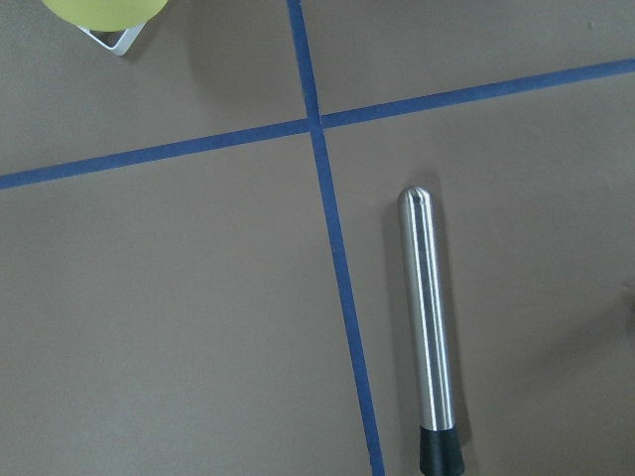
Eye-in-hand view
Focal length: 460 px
I want to know how far the surface at [400, 129] is from the camera.
Answer: 33.4 cm
I want to know how far the surface at [198, 30] is from the camera.
Answer: 32.8 cm
I want to know how far the surface at [207, 293] is from the camera.
Answer: 34.4 cm
I want to know how far the surface at [55, 64] is from the camera.
Answer: 33.1 cm
I want to know how far the surface at [5, 425] is from the camera.
Answer: 35.3 cm
I want to know how far the surface at [518, 218] is from the camera.
Answer: 33.9 cm
